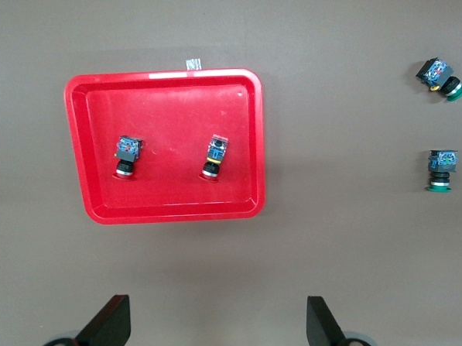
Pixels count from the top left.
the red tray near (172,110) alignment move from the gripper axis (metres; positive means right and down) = (-0.107, -0.169)
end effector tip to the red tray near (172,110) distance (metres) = 0.433
